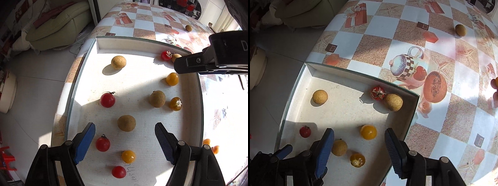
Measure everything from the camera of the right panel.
[request] What is the distance between the camera and the red tomato at (377,92) in centimetres? A rough figure will do. Just the number.
[reply] 17
[request] Taking depth into account, what's the distance between the orange tomato at (368,131) and the red tomato at (377,92) in centimetres? A rough figure will do. Just the number.
[reply] 6
[request] distance camera the orange tomato at (368,131)
(Unit: centimetres) A rough figure will do. Just the number.
[reply] 16
